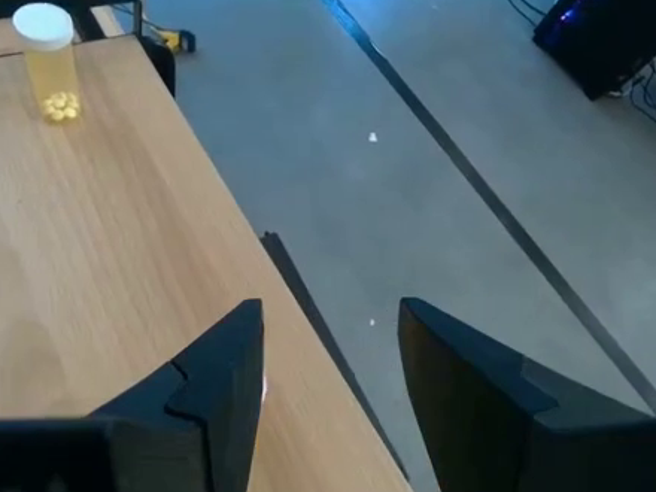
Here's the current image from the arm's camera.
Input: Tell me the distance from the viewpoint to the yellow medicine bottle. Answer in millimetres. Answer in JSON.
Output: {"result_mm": 233}
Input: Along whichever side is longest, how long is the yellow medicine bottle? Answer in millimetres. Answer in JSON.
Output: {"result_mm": 63}
